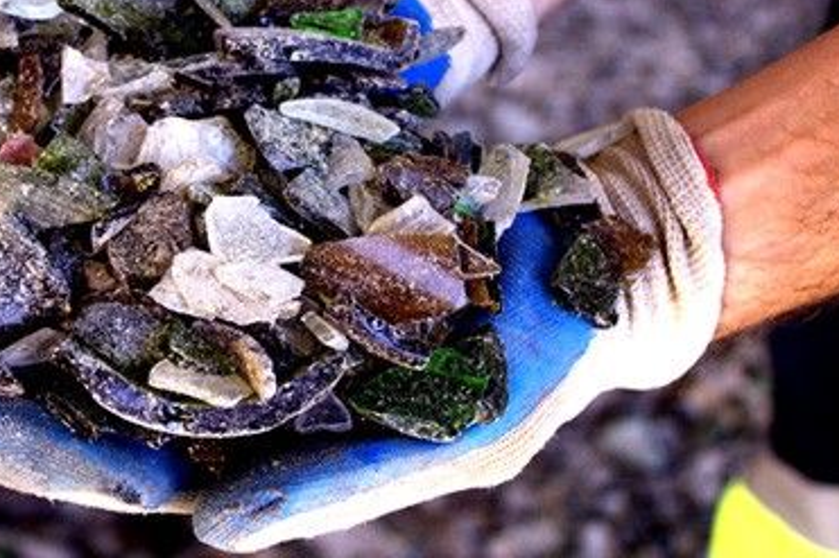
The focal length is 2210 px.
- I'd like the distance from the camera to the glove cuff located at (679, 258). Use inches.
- around 26.8in
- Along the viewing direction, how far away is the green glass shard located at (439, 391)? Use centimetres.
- around 63.9cm
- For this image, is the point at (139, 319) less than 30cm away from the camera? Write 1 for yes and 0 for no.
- 0
